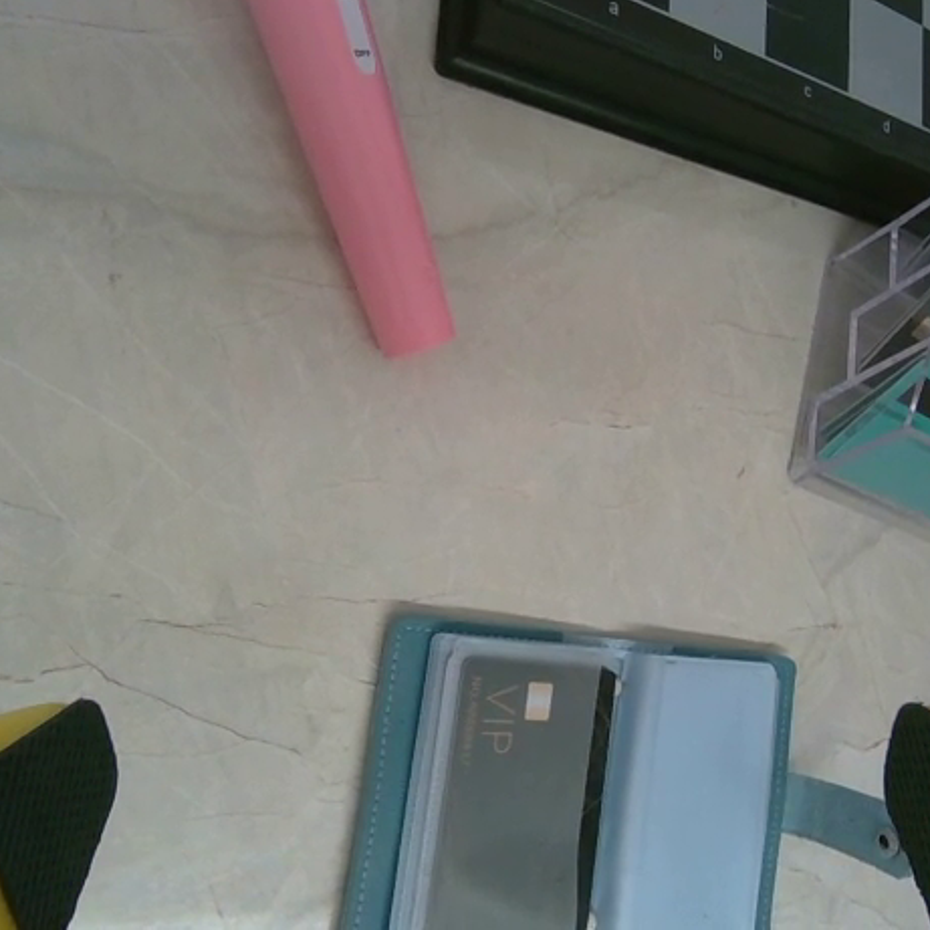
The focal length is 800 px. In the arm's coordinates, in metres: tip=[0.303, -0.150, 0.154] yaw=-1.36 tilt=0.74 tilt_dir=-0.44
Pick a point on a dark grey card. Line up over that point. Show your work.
Dark grey card: at (509, 799)
Spot straight below the gripper: (250, 632)
Error right in the picture: about 0.073 m
Error up in the picture: about -0.051 m
Picture right, in the arm's axes = (cos(yaw), sin(yaw)) = (cos(-1.36), sin(-1.36)) = (0.209, -0.978)
Picture up, in the arm's axes = (-sin(yaw), cos(yaw)) = (0.978, 0.209)
Move = error right * picture right + error up * picture up = 0.073 * (0.209, -0.978) + (-0.051) * (0.978, 0.209) = (-0.035, -0.082) m
Goal = tip + move = (0.303, -0.150) + (-0.035, -0.082) = (0.268, -0.232) m
Length of the move = sqrt((-0.035)^2 + (-0.082)^2) = 0.089 m
Lined up to begin with (within 0.02 m)? 0.089 >= 0.02, so no
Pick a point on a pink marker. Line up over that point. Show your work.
Pink marker: at (354, 154)
Spot straight below the gripper: (250, 632)
Error right in the picture: about 0.016 m
Error up in the picture: about 0.124 m
Picture right, in the arm's axes = (cos(yaw), sin(yaw)) = (cos(-1.36), sin(-1.36)) = (0.209, -0.978)
Picture up, in the arm's axes = (-sin(yaw), cos(yaw)) = (0.978, 0.209)
Move = error right * picture right + error up * picture up = 0.016 * (0.209, -0.978) + 0.124 * (0.978, 0.209) = (0.125, 0.010) m
Goal = tip + move = (0.303, -0.150) + (0.125, 0.010) = (0.428, -0.140) m
Length of the move = sqrt(0.125^2 + 0.010^2) = 0.125 m
Lined up to begin with (within 0.02 m)? 0.125 >= 0.02, so no
